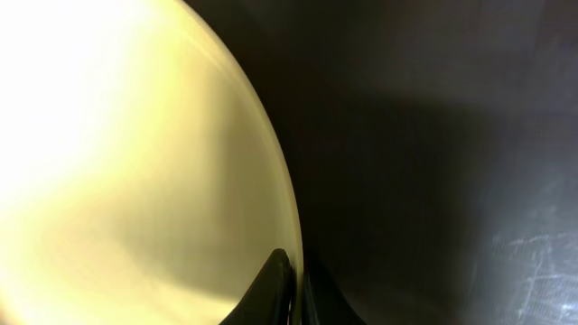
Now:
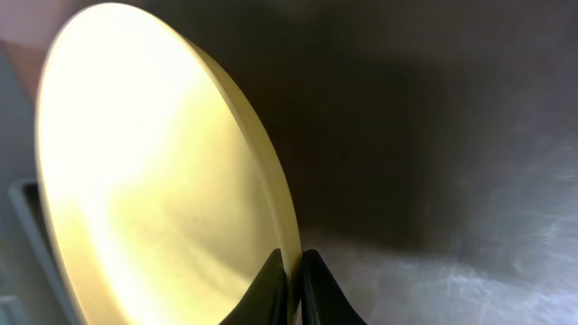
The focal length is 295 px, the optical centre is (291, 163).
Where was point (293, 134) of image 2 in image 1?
[308, 211]
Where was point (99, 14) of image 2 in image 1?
out of view
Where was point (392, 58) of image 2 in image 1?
[462, 119]
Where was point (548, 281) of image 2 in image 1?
out of view
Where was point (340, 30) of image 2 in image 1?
[380, 72]
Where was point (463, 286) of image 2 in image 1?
out of view
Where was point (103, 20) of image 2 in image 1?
out of view
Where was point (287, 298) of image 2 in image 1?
on the gripper
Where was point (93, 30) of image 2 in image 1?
out of view
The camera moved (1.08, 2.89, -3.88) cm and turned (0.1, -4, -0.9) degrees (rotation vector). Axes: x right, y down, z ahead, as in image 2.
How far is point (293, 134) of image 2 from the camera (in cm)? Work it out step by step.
Match in image 1: (308, 211)
Lens distortion: small
Corrected for the turn = (308, 211) rotated by (-0.1, 4, 0.9) degrees = (328, 212)
Disparity in y = 212 - 134 = 78 px
Pixels from centre = 212 - 163 = 49 px
Depth = (focal length * move down - pixels from centre * move ahead) / disparity = (295 * 2.89 - 49 * (-3.88)) / 78 = (852.55 - (-190.12)) / 78 = 1042.67 / 78 = 13.4 cm
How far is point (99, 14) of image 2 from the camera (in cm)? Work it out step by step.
Match in image 1: out of view, so can't triangulate
Depth by eye: about 10.5 cm
